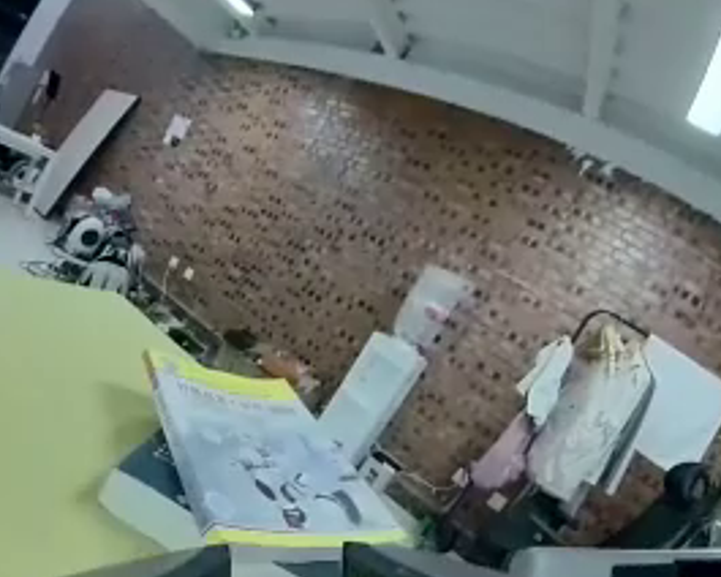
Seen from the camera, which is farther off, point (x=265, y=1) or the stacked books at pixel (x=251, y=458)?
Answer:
point (x=265, y=1)
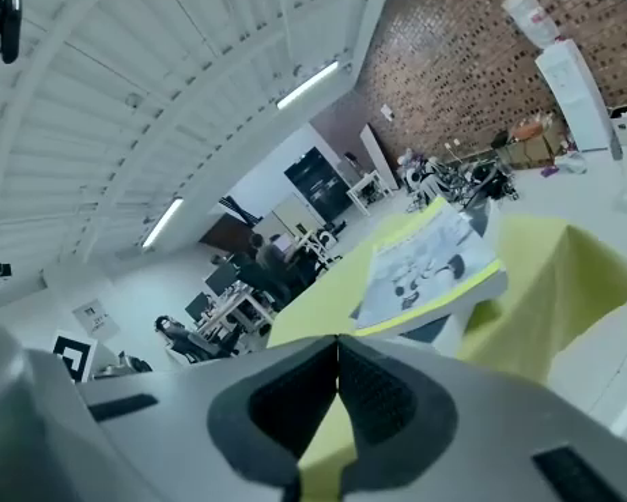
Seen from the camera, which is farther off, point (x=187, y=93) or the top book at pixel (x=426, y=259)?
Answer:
point (x=187, y=93)
